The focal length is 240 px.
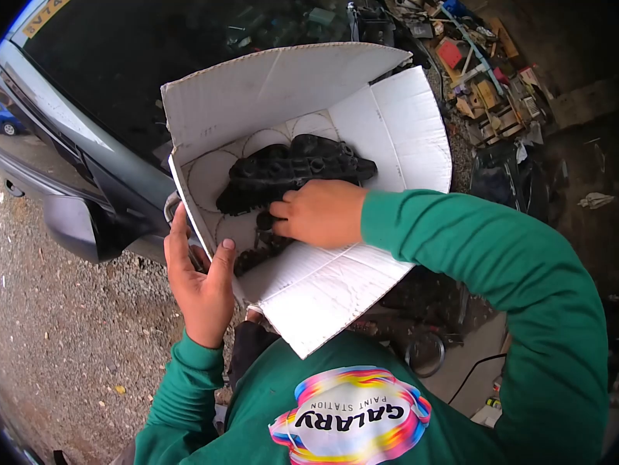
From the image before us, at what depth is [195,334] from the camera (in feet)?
0.78

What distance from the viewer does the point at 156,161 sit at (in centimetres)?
30.5

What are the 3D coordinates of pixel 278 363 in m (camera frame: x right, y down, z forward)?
(-0.049, 0.201, 0.324)

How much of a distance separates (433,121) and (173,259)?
15.39 inches

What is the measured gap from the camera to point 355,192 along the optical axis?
0.991ft

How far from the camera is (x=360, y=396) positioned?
238 mm

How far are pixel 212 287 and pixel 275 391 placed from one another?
0.17 meters

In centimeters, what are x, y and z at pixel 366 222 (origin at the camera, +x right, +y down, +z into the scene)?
(6.6, -1.2, 27.0)

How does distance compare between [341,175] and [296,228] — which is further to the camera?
[341,175]

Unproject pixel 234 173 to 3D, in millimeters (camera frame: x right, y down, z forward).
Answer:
(-112, -87, 334)

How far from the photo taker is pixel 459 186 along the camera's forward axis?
6.374 feet

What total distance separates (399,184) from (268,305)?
1.007 ft

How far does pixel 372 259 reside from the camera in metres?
0.30

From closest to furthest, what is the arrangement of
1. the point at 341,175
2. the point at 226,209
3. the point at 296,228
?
the point at 296,228 → the point at 226,209 → the point at 341,175

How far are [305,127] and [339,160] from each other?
10.4 cm

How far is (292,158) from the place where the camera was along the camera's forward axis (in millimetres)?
394

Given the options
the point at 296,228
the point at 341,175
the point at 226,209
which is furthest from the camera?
the point at 341,175

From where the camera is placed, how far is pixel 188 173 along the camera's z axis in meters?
0.34

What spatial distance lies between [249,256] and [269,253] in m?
0.04

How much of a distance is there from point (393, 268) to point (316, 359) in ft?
0.56

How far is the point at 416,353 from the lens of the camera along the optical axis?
1.58 meters
